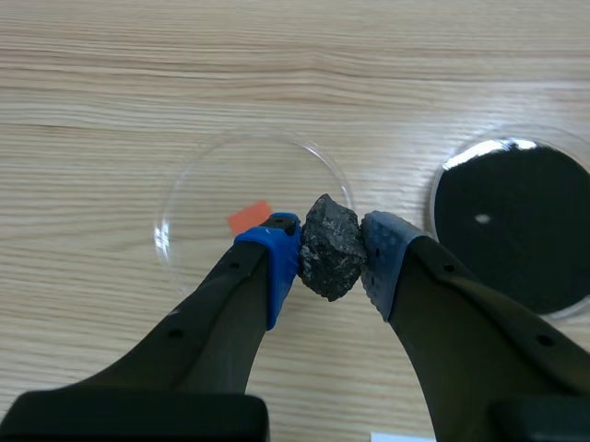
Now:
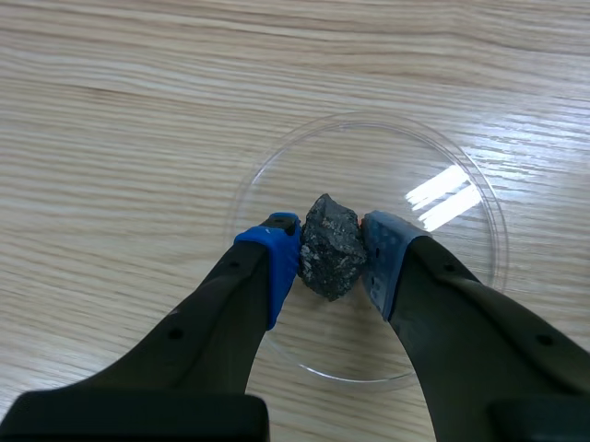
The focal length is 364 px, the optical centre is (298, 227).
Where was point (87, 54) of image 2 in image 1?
[40, 100]
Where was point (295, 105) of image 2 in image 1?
[204, 126]
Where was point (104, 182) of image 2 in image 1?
[59, 196]
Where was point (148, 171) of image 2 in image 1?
[94, 184]
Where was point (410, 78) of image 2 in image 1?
[286, 101]
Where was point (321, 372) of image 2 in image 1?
hidden
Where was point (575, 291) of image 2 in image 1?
hidden
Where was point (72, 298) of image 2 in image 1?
[36, 288]
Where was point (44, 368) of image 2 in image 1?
[14, 346]
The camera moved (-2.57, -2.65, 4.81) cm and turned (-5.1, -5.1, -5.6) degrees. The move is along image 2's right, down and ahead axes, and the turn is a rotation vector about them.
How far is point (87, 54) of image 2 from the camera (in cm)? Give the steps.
Same point in image 1: (40, 100)
Lens distortion: small
Without the rotation = (40, 100) rotated by (5.1, 5.1, 5.6) degrees = (92, 48)
Shift in y = 48 − 54 = -6 px, too small to triangulate
Estimated depth ≈ 16.0 cm
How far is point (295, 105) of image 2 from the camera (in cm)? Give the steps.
Same point in image 1: (204, 126)
Lens distortion: small
Without the rotation = (204, 126) rotated by (5.1, 5.1, 5.6) degrees = (247, 85)
Shift in x = 247 − 295 = -48 px
Pixels from centre = 247 − 298 = -51 px
Depth = (focal length × move right − pixels from centre × move ahead) / shift = (364 × (-2.57) − (-51) × 4.81) / (-48) = (-935.48 − (-245.31)) / (-48) = -690.17 / (-48) = 14.4 cm
